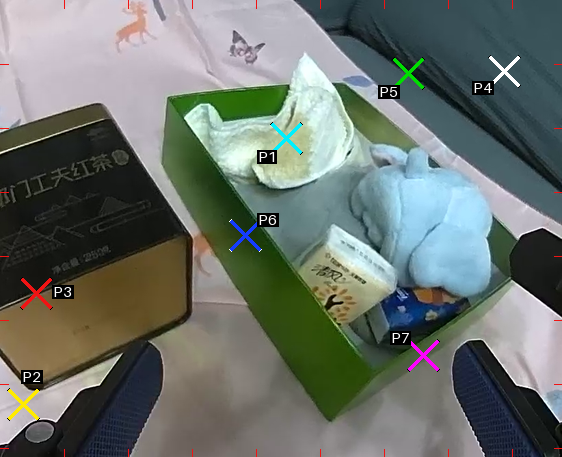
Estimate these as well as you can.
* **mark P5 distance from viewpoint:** 0.720 m.
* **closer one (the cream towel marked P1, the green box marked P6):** The green box.
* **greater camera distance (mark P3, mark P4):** Mark P4.
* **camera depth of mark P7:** 0.257 m.
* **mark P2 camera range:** 0.208 m.
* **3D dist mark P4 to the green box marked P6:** 0.563 m.
